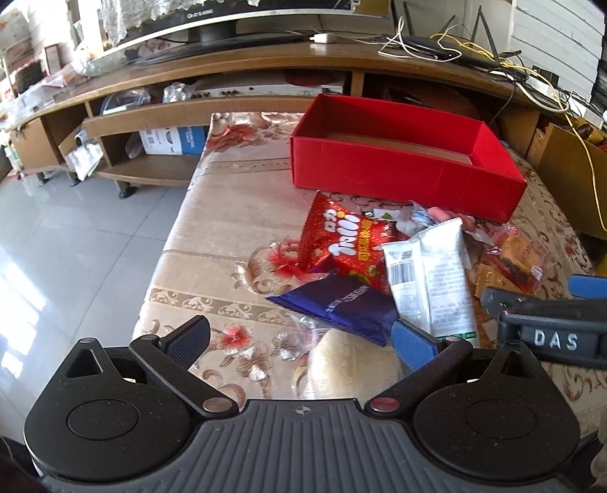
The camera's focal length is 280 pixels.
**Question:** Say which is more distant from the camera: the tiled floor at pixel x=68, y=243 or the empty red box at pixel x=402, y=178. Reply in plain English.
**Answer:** That's the tiled floor.

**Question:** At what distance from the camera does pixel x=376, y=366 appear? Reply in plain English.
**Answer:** Somewhere near 6.4 inches.

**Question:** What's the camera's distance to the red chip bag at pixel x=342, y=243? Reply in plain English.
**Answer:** Around 9.8 inches.

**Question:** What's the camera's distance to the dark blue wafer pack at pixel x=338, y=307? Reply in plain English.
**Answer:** Roughly 6.9 inches from the viewpoint.

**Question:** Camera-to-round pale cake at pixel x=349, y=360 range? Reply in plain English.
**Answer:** Maybe 6.6 inches.

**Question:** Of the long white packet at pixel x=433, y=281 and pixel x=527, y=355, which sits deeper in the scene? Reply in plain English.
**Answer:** The long white packet at pixel x=433, y=281.

